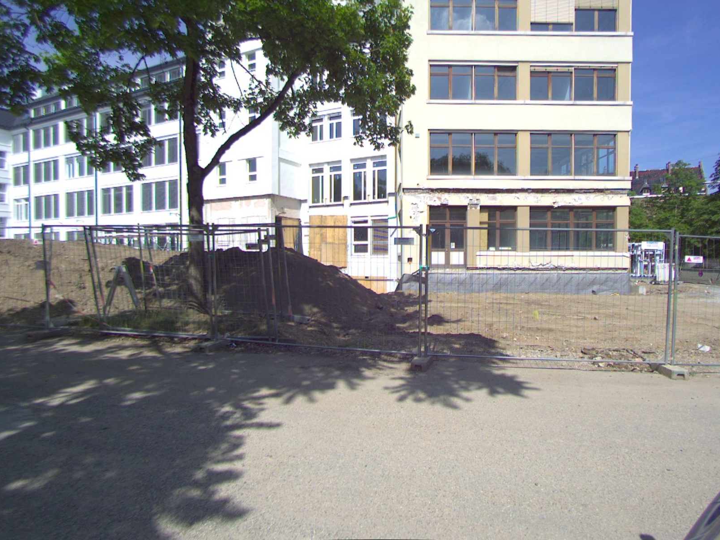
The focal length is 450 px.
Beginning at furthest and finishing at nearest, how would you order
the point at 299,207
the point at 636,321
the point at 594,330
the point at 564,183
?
the point at 299,207, the point at 564,183, the point at 636,321, the point at 594,330

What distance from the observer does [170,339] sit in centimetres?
816

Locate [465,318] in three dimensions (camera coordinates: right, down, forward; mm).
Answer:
(2844, 1260, 11920)

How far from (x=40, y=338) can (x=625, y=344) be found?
35.5 feet

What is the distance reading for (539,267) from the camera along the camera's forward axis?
82.8 feet

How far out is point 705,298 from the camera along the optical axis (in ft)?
61.2

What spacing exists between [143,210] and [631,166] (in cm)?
4237

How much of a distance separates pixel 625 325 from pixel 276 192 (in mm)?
26501

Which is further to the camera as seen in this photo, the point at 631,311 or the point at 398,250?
the point at 398,250

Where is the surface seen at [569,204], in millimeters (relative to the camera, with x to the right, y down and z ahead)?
(12170, -3617, 25264)

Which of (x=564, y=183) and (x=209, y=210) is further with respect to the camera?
(x=209, y=210)

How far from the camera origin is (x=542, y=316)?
12.1 metres

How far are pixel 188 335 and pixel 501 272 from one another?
20.6 meters

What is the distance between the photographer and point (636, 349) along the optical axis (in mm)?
7655

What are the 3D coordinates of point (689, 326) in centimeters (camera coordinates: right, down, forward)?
(783, 130, 1026)

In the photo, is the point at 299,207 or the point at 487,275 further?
the point at 299,207

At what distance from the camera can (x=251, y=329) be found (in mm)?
8129

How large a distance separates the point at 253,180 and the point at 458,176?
15.9 metres

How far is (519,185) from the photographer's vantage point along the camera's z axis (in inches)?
987

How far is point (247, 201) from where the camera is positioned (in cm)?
3394

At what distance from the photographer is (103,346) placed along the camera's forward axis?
767 centimetres

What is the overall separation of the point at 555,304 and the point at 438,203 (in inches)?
448

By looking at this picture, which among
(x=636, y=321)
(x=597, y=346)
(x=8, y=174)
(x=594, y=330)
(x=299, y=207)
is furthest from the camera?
(x=8, y=174)
